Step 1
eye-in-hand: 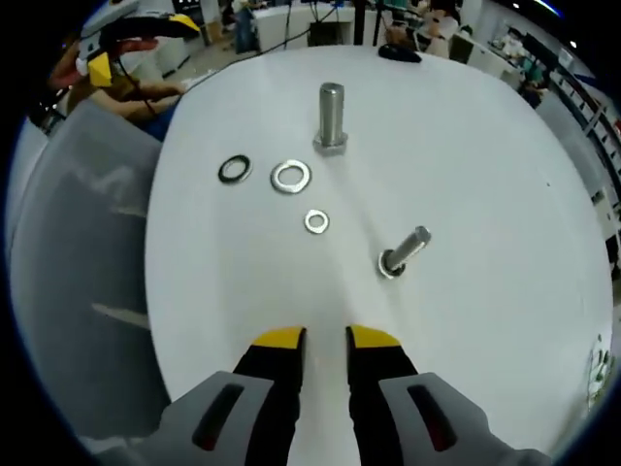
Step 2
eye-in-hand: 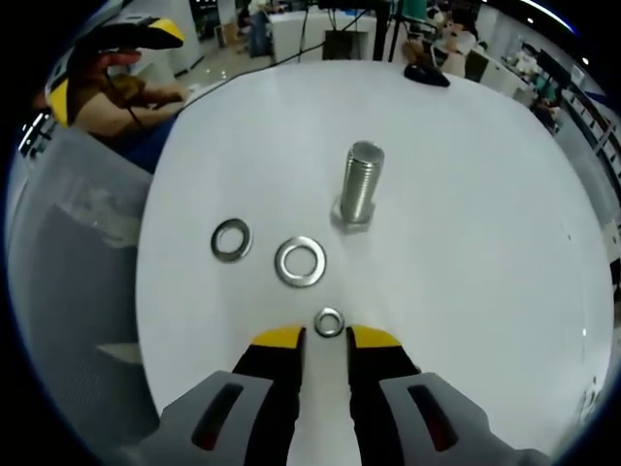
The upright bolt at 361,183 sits 10.6 centimeters from the camera.
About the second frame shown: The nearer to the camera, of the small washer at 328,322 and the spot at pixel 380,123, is the small washer at 328,322.
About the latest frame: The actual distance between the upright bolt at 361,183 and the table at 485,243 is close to 13.7 centimeters.
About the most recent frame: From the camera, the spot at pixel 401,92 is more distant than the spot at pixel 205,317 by 11.9 centimeters.
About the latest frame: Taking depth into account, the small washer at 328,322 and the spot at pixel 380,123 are 21.2 centimeters apart.
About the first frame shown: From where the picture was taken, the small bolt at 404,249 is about 10.4 centimeters away.
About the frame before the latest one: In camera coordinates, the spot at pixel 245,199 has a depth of 16.5 centimeters.
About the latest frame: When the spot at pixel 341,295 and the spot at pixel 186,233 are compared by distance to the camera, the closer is the spot at pixel 341,295.
